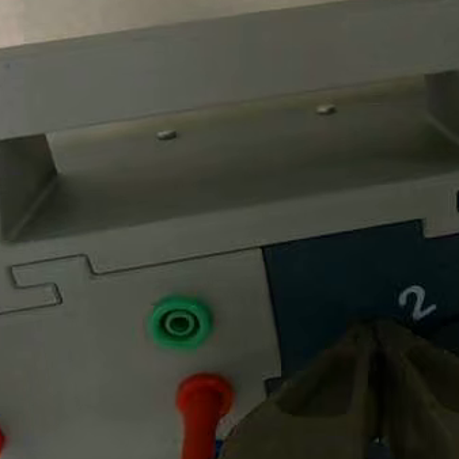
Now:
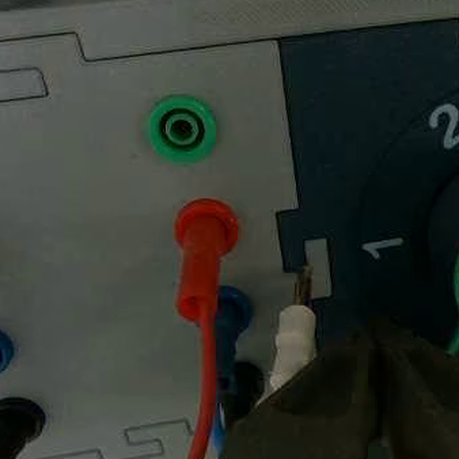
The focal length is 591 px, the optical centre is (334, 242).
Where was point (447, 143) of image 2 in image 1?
[416, 315]
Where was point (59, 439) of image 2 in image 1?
out of view
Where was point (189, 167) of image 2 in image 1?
[186, 351]
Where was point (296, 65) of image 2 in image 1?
[278, 266]
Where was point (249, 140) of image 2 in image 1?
[239, 326]
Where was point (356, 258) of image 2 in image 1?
hidden
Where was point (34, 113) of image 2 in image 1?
[50, 317]
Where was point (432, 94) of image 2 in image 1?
[401, 278]
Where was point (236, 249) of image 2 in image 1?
[232, 410]
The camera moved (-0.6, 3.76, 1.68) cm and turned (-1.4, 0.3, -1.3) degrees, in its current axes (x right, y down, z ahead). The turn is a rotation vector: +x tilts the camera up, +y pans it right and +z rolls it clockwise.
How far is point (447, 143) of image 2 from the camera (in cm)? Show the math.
Same point in image 1: (416, 315)
Lens distortion: small
With the camera's turn undone = (416, 315) rotated by (1.4, -0.3, 1.3) degrees = (411, 302)
Disparity in y = 302 − 143 = 159 px
Pixels from centre = 302 − 242 = 60 px
Depth = (focal length × move down − pixels from centre × move ahead) / disparity = (591 × 3.76 − 60 × 1.68) / 159 = (2222.16 − 100.8) / 159 = 2121.36 / 159 = 13.3 cm
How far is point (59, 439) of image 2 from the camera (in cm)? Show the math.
Same point in image 1: out of view, so can't triangulate
Depth ≈ 15.5 cm
